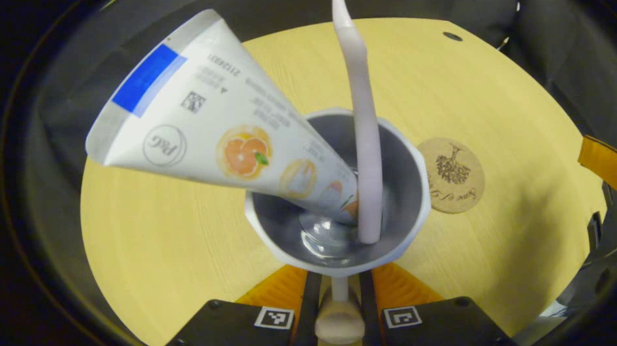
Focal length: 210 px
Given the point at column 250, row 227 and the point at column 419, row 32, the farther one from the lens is the point at column 419, row 32.
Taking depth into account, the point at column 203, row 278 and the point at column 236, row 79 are 9 in apart.
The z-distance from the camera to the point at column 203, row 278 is 7 in.
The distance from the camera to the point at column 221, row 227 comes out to 8 in.
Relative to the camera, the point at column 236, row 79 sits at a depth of 2 in.
